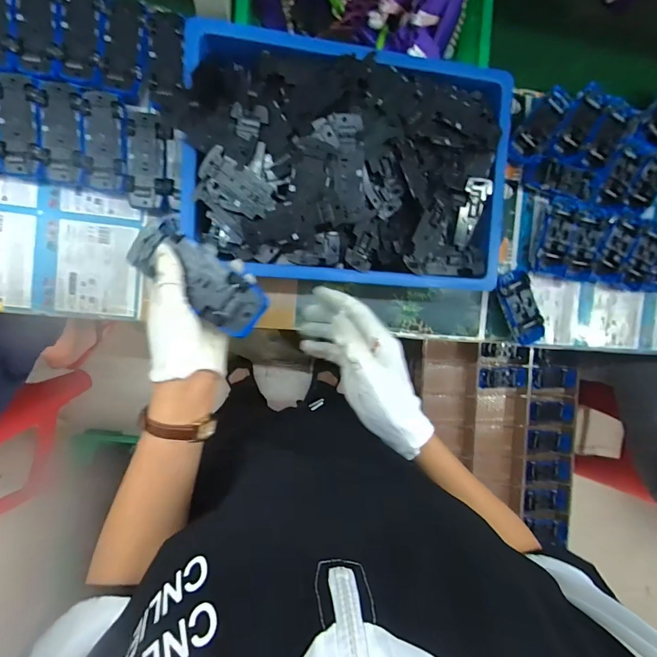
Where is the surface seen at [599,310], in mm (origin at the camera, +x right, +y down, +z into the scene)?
(524, -35, 753)

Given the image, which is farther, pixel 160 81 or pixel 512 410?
pixel 512 410

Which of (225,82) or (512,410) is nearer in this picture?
(225,82)

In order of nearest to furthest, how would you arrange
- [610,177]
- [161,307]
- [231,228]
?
[161,307], [231,228], [610,177]

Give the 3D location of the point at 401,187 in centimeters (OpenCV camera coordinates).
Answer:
(9.9, -19.1, 52.6)

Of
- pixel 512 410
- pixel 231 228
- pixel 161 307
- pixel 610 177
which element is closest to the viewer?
pixel 161 307

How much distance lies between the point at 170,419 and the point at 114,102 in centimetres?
45.5

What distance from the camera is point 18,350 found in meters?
0.763

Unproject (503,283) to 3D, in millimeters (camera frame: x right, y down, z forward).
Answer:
(300, -78, 670)

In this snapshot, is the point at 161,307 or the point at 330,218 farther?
the point at 330,218

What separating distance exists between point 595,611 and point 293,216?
0.453m

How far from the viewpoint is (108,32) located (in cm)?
52.6

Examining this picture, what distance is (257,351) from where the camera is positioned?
1.204m

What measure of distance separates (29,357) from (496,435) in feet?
3.781

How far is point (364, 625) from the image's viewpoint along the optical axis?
0.597 feet

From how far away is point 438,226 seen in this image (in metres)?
0.557

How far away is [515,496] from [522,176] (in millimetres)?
867

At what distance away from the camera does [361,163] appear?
49.0 cm

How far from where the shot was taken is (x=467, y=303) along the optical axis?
0.689 metres

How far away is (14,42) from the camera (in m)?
0.511

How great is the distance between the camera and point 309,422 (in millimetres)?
455

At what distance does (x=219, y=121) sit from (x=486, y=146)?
365 mm

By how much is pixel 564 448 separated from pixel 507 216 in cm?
74.6
